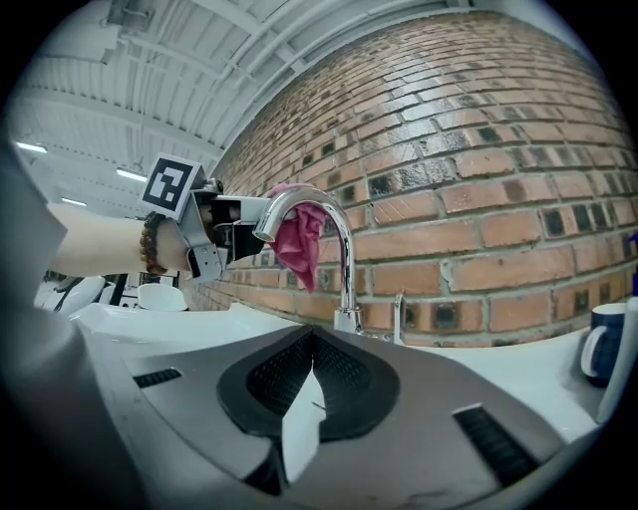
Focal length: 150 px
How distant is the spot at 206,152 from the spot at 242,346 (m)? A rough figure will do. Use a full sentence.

The spot at 206,152 lies at a distance from the spot at 242,346 of about 2.78 m.

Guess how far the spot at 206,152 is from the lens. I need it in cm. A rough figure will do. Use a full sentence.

The distance from the camera to the spot at 206,152 is 172 cm.

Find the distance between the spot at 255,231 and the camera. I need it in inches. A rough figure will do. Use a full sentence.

The z-distance from the camera to the spot at 255,231 is 5 in.

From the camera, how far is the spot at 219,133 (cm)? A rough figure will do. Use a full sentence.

Along the camera's viewing axis, the spot at 219,133 is 163 cm out.

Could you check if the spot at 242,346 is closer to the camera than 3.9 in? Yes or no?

Yes

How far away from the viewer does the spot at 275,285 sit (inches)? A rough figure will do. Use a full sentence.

From where the picture was taken, the spot at 275,285 is about 17 in away.

